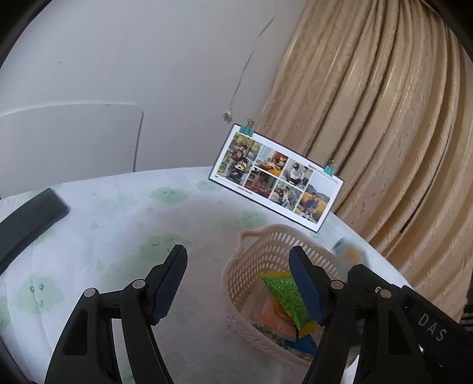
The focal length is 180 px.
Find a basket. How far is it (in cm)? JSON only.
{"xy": [266, 233], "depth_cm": 21.6}
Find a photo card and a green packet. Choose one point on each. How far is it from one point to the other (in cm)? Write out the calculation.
Photo card: at (275, 180), depth ≈ 39.8 cm
Green packet: at (284, 292), depth ≈ 16.1 cm
Offset across the image ≈ 14.2 cm
Depth offset = 39.8 - 16.1 = 23.7 cm
Straight-line distance = sqrt(offset across the image^2 + depth offset^2) = sqrt(14.2^2 + 23.7^2) = 27.6 cm
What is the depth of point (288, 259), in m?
0.24
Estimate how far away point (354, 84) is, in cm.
62.0
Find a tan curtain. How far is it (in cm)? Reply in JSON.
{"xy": [384, 148], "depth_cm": 58.9}
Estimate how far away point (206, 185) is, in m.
0.39
